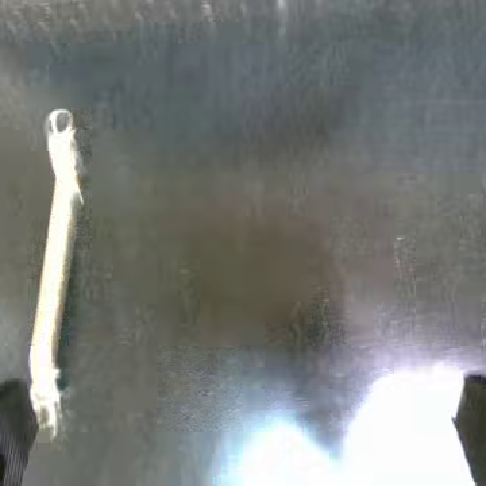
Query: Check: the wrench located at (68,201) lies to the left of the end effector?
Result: yes
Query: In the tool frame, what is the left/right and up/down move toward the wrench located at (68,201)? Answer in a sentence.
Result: Go 135 mm to the left and 40 mm down.
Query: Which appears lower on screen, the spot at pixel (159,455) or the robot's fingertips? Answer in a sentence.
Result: The spot at pixel (159,455) is lower in the picture.
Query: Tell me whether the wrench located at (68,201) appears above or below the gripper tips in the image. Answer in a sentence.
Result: In the image, the wrench located at (68,201) is above the gripper tips.
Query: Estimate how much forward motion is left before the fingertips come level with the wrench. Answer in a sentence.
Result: The wrench is 220 mm ahead.
